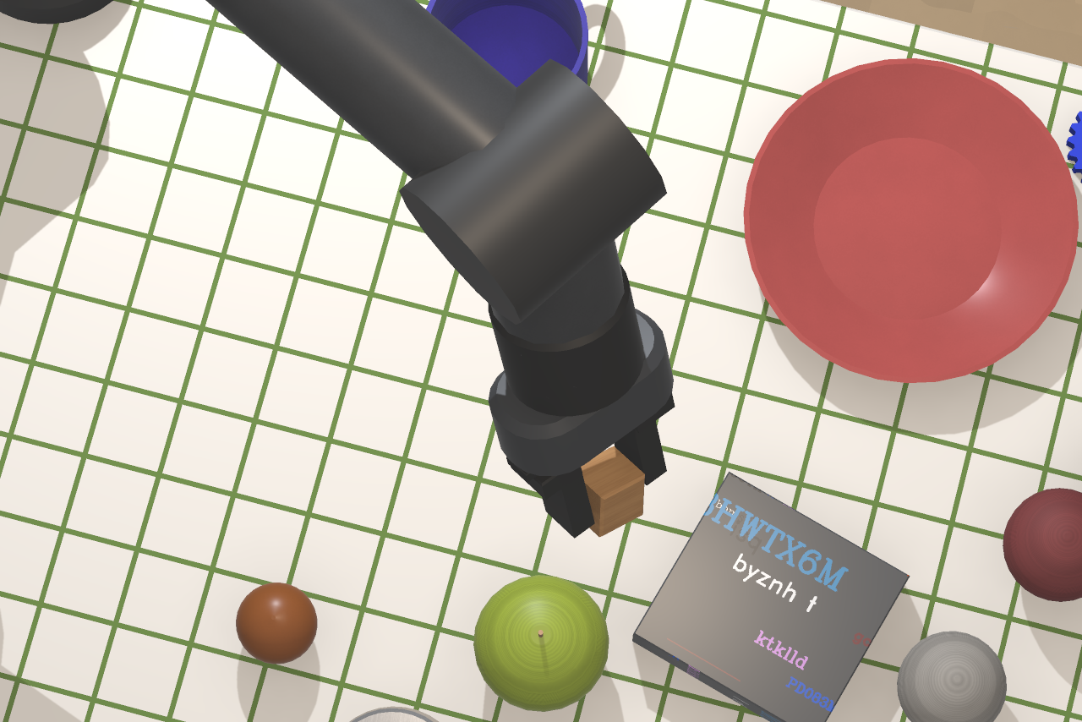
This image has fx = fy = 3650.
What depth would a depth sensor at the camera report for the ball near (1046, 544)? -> around 1.89 metres
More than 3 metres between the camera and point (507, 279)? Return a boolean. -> false
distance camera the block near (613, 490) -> around 1.80 metres
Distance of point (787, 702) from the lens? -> around 1.90 metres
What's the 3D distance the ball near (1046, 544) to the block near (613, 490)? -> around 0.24 metres
